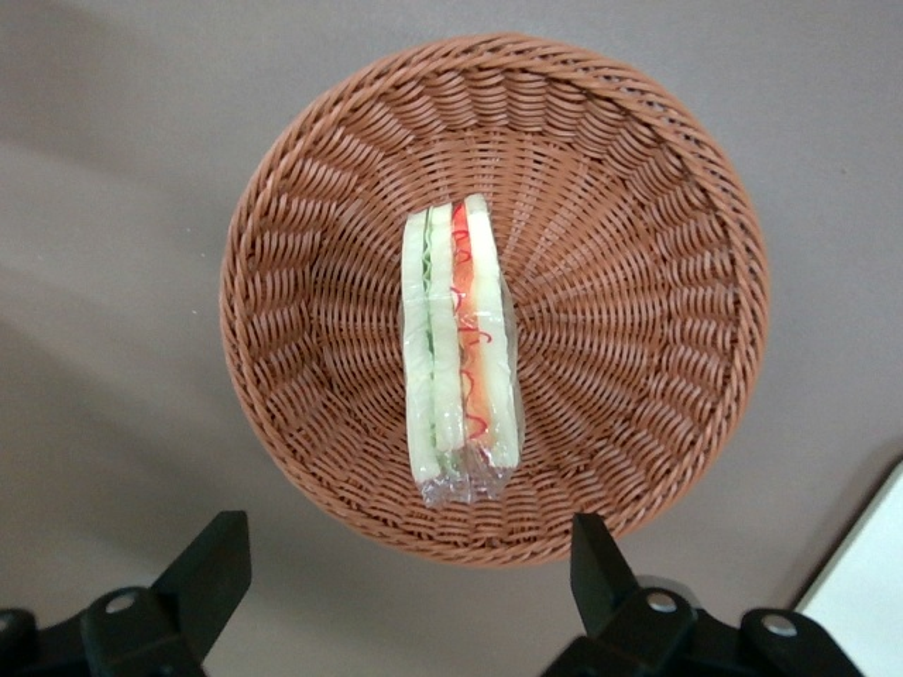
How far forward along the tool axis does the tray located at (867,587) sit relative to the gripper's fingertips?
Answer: about 19.8 centimeters
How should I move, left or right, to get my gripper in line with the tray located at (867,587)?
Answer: right
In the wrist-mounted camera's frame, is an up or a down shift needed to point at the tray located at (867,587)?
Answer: down
